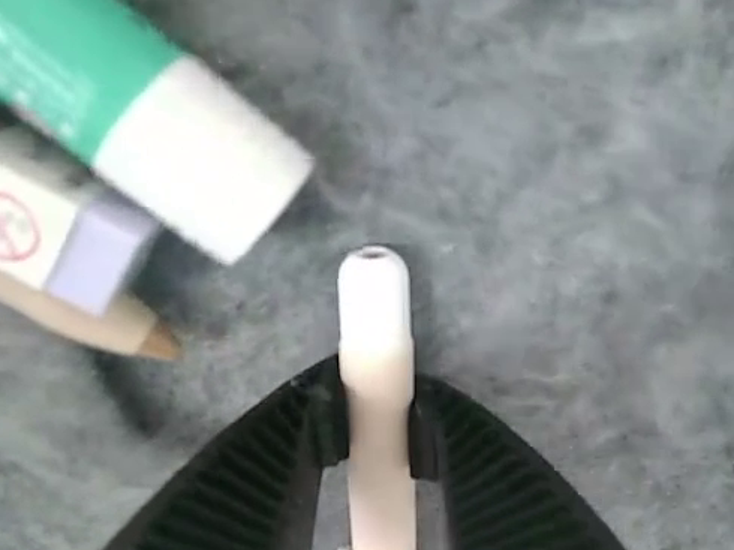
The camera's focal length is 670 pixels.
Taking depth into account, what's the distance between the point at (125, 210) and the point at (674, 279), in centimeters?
8.5 centimeters
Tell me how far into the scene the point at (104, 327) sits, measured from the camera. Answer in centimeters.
10.9 centimeters
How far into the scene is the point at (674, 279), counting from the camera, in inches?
4.2 inches
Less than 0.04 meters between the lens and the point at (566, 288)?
nope
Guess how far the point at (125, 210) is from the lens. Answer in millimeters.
99 millimeters
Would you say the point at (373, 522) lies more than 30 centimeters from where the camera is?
nope
